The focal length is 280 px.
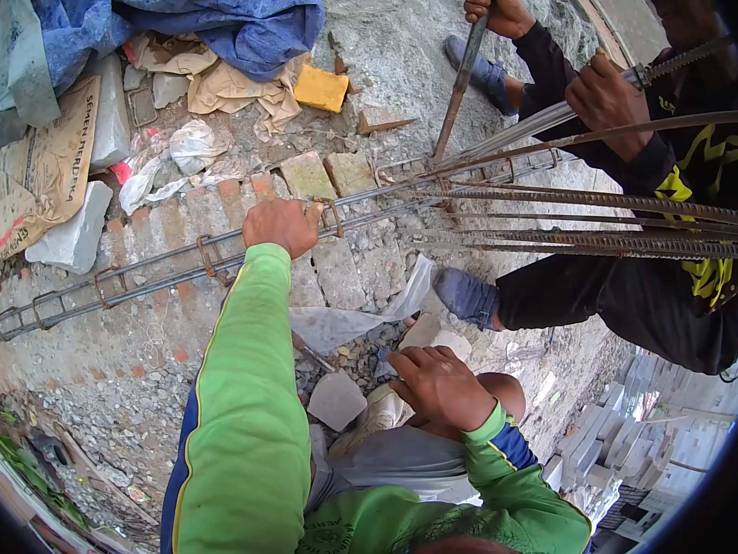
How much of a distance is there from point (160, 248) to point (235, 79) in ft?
1.282

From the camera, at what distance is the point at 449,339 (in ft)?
2.050

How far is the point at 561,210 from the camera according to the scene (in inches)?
31.01

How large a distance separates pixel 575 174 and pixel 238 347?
3.774 feet

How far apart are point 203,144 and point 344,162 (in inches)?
11.85

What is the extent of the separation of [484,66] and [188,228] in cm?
78.8

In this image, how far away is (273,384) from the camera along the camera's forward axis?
0.685ft

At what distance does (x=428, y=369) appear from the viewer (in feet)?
1.115

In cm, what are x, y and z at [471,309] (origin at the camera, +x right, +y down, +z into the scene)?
(24.8, 8.3, 65.4)

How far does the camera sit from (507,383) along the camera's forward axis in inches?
15.86

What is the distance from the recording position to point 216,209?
18.04 inches

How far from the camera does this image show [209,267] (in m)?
0.383

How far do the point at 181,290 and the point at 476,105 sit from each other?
0.805m

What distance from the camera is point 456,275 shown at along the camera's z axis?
0.643 m

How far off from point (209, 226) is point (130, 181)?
0.661ft

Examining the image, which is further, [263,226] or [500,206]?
[500,206]

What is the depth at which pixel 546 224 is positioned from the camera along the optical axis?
0.757 metres

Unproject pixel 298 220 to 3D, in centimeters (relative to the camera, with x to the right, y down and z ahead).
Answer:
(-10.0, -8.0, 38.7)

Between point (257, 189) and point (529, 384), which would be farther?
point (529, 384)

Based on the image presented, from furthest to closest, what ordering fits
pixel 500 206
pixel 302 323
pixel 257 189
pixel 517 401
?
pixel 500 206 → pixel 302 323 → pixel 257 189 → pixel 517 401

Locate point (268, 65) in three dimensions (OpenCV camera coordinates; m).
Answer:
(-0.194, -0.416, 0.419)

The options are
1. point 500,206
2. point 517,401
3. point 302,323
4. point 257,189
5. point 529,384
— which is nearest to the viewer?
point 517,401

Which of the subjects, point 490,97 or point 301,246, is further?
point 490,97
